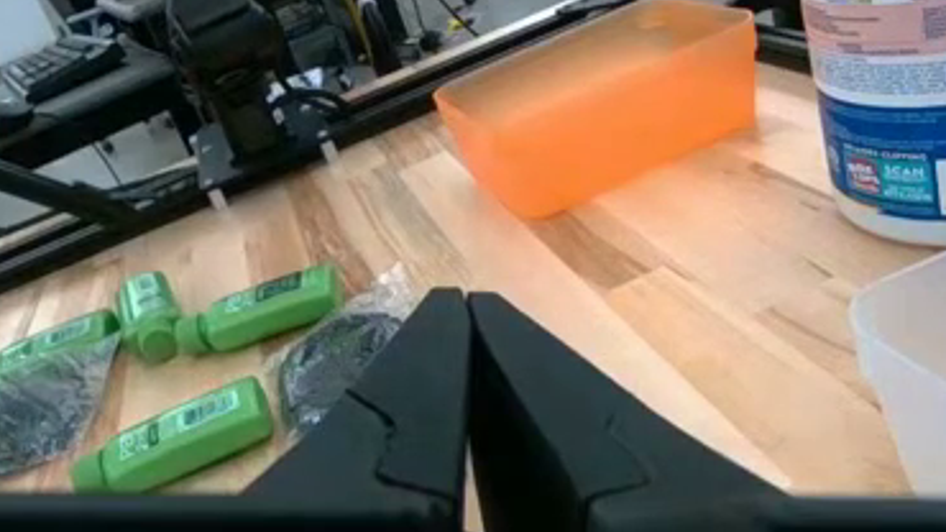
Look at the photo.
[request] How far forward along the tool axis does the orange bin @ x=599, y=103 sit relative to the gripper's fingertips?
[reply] Close to 36.1 cm.
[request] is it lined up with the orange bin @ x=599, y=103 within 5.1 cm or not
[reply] nope
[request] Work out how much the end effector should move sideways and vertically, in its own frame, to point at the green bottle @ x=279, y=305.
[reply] Go 7.3 cm to the left and 18.0 cm down.
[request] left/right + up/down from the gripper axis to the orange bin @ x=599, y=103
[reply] The in-plane displacement from the gripper axis to the orange bin @ x=599, y=103 amounts to 10.9 cm to the right and 6.7 cm down.
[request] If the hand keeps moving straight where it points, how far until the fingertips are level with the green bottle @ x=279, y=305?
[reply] Estimated 33.0 cm.
